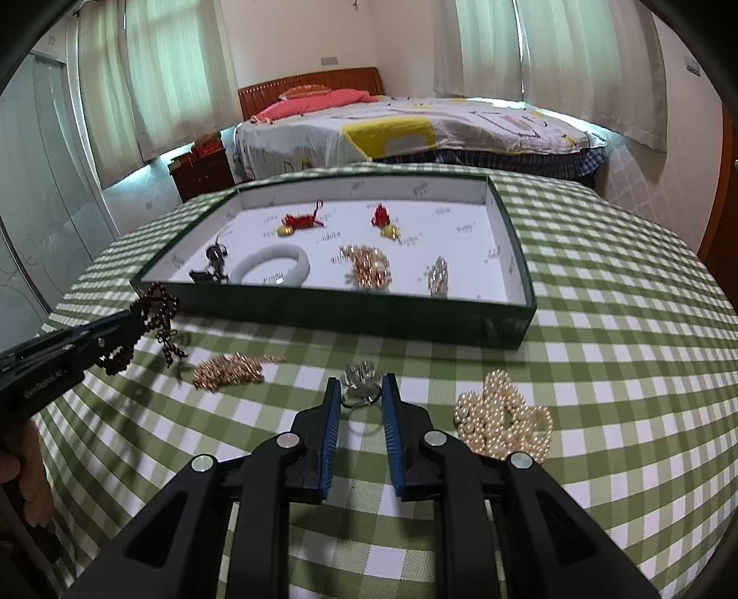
What is the true 3D distance from the surface at (165, 220) to the surface at (341, 543)? Roughly is fine. Answer: About 607 millimeters.
For this image, determine the depth of the surface at (474, 245). Roughly is fine. Answer: About 221 millimeters.
the depth at the surface at (508, 147)? Roughly is fine. Answer: About 627 millimeters.
How far does the surface at (327, 302) lie from the point of view of this shot? Roughly is fine. Answer: About 154 millimeters.
What's the depth to the surface at (341, 543)? Roughly is fine. Answer: About 89 millimeters.
Could you check if the surface at (165, 220) is closer to the camera than 1100 millimeters? Answer yes or no. Answer: Yes.
